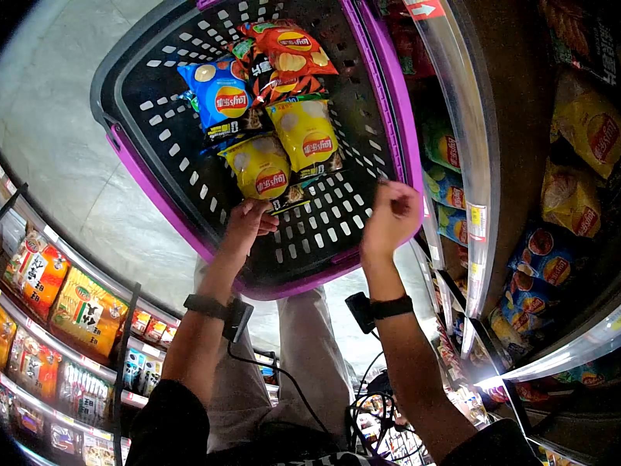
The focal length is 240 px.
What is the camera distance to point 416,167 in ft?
1.23

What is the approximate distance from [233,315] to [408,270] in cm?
137.2

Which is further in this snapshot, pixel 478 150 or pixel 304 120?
pixel 304 120

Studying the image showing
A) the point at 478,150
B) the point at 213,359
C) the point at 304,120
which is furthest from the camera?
the point at 304,120

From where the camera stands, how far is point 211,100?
385mm

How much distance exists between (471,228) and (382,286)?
205 mm

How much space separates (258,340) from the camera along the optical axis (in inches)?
62.68

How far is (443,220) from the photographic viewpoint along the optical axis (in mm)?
574

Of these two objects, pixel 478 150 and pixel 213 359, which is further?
pixel 213 359

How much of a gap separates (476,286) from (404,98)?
0.50 meters

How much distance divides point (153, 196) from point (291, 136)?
34.0cm

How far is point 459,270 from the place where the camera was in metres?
0.81

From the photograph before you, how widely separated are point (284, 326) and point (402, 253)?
967 mm

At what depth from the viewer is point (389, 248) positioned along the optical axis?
1.084 ft

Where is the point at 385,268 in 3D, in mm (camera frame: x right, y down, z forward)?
(106, 51, 326)

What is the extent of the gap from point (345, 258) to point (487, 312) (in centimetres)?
59.7

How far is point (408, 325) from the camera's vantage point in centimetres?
30.2

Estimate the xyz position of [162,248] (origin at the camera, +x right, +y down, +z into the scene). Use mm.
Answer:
(-693, 69, 958)

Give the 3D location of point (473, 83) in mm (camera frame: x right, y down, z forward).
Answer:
(170, -157, 168)

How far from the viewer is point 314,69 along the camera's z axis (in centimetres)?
36.1

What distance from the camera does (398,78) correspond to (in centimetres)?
27.7

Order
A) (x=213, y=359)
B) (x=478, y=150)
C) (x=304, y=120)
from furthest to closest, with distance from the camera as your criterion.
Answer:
(x=304, y=120), (x=213, y=359), (x=478, y=150)
